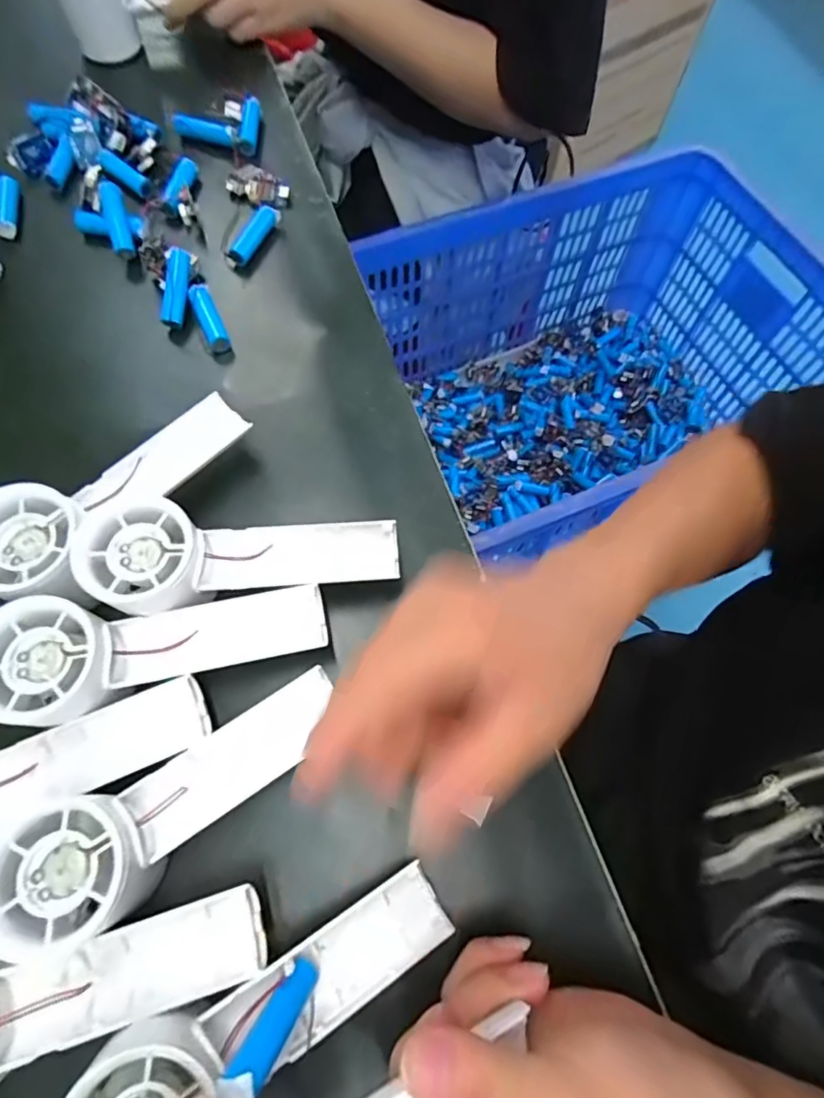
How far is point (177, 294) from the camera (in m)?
0.37
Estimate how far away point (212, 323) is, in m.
0.37
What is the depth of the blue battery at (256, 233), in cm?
40.3
